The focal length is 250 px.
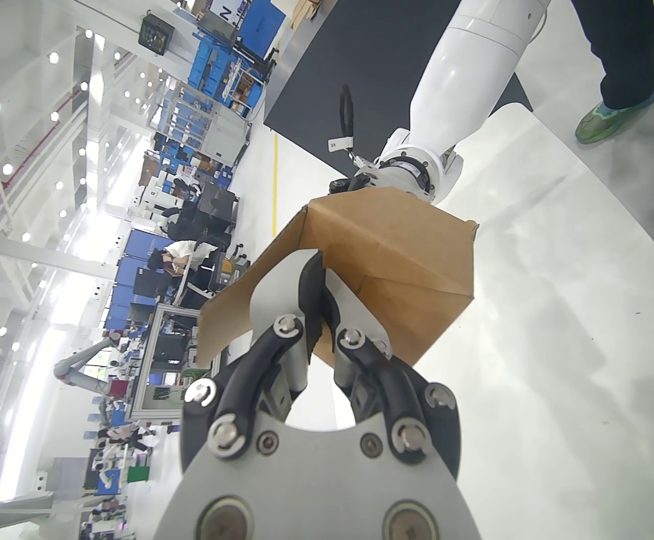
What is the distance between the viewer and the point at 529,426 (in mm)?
296

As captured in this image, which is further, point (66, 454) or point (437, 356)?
point (66, 454)

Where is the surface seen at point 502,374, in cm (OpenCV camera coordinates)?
(26.2, 14.4, 33.6)

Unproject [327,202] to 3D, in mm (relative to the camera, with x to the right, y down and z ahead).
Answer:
(5, -39, 136)

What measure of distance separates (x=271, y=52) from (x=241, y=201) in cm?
391.0

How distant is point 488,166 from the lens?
42.2cm

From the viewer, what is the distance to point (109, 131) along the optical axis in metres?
6.015

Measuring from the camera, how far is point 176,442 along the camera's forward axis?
3.842 m

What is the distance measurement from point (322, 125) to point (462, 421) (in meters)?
1.018

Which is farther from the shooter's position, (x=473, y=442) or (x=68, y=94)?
(x=68, y=94)

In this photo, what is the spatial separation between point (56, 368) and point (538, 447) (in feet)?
11.753

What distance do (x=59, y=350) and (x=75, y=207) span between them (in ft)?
11.859

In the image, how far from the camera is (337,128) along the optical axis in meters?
0.954

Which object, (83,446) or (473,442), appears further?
(83,446)

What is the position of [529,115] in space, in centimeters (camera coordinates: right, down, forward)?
(35.4, -26.6, 38.1)

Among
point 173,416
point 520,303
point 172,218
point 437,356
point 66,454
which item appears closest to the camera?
point 520,303

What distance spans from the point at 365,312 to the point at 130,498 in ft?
29.933

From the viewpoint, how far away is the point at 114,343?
108.55 inches

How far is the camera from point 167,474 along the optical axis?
3.848m

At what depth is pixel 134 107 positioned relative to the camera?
603.2 centimetres

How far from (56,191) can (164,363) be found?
6184 mm

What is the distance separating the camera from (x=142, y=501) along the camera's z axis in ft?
15.845

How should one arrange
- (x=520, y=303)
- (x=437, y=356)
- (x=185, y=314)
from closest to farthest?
(x=520, y=303), (x=437, y=356), (x=185, y=314)
